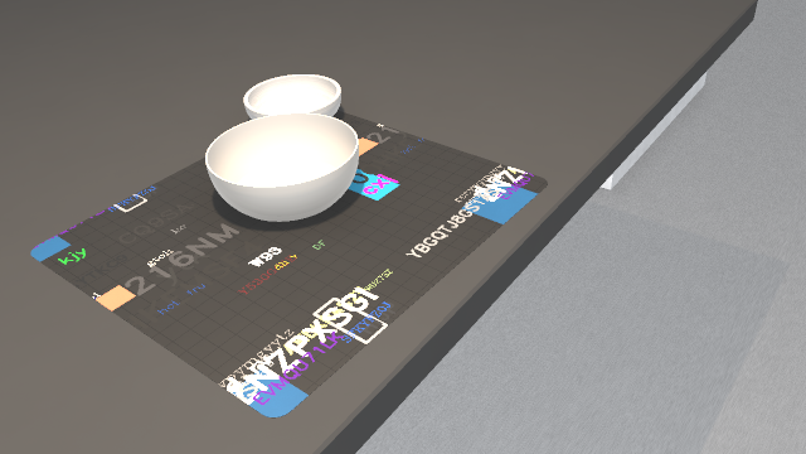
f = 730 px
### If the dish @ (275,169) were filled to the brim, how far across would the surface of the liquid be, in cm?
11

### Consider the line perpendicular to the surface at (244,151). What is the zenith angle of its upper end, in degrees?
68

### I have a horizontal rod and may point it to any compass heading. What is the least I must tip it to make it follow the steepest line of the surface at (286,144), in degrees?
64

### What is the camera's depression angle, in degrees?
35

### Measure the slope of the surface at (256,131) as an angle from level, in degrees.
84

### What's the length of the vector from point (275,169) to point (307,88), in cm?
13

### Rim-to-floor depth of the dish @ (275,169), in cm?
3

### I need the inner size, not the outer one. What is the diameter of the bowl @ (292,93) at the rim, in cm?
8

